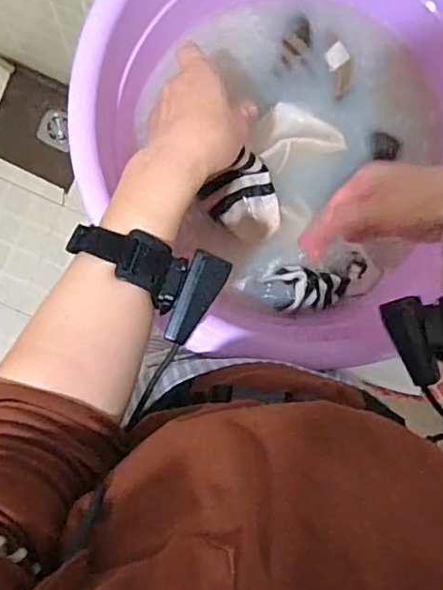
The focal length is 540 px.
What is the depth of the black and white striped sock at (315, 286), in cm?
56.9
